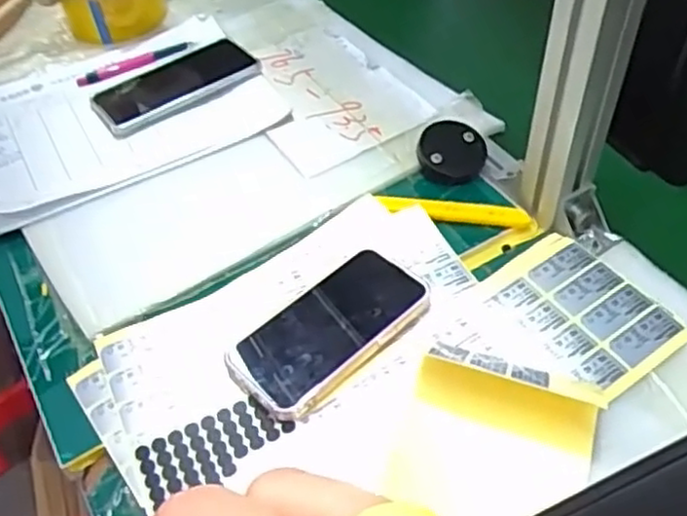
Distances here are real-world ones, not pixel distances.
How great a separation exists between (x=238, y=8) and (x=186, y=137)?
0.823 feet

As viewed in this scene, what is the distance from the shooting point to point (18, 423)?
1228 mm

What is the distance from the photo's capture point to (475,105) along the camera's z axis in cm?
66.9

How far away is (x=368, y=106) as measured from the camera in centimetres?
69.7

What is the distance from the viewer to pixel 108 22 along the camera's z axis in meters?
0.802

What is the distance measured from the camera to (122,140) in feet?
2.236

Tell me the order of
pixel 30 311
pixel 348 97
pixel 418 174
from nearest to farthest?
pixel 30 311 → pixel 418 174 → pixel 348 97

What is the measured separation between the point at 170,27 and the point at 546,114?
1.564ft

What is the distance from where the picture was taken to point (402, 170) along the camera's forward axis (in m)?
0.631

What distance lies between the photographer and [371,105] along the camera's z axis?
27.46 inches

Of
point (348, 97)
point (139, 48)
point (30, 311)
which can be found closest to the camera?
point (30, 311)

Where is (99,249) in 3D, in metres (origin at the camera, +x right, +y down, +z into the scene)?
(-0.215, -0.007, 0.633)

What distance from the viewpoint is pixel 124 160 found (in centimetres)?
66.4

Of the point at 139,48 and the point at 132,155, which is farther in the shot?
the point at 139,48

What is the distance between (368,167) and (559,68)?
19.6 centimetres

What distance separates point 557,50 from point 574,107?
0.148ft

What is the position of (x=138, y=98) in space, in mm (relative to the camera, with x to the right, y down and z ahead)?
(-205, -159, 717)

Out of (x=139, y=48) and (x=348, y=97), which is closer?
(x=348, y=97)

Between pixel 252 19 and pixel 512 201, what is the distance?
1.289 ft

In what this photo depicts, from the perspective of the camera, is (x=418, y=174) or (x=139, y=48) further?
(x=139, y=48)

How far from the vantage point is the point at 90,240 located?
62.9 cm

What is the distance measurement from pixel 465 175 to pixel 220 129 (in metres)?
0.233

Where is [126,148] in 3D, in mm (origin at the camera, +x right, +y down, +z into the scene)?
(-205, -103, 675)
